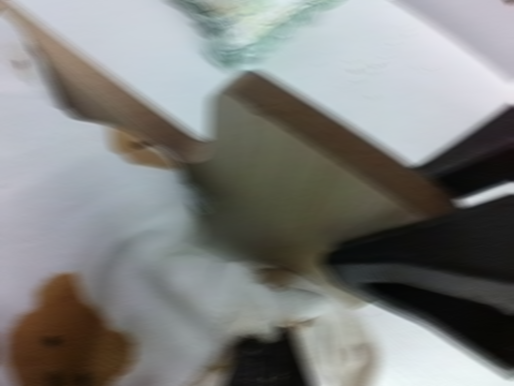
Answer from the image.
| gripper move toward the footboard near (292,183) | 1cm to the right, 4cm up, 3cm forward |
